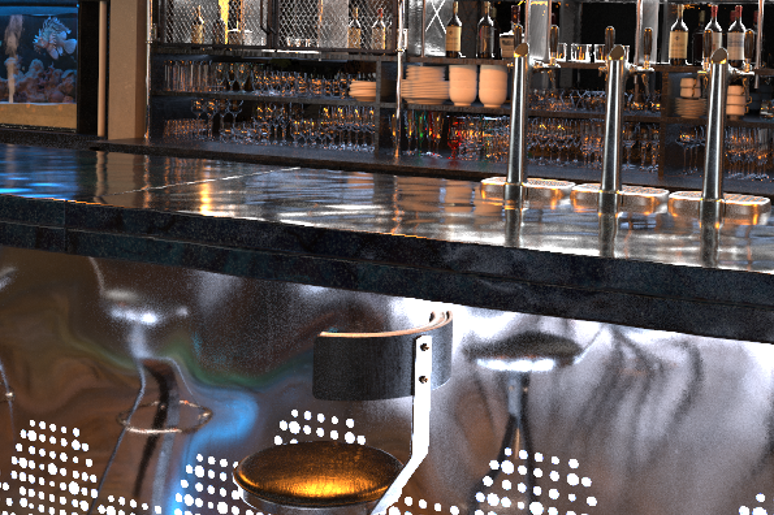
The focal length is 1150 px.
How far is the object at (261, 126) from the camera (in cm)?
632.3
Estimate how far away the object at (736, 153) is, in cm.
541.2
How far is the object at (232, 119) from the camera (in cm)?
666.8
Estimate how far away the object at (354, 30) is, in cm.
632.6
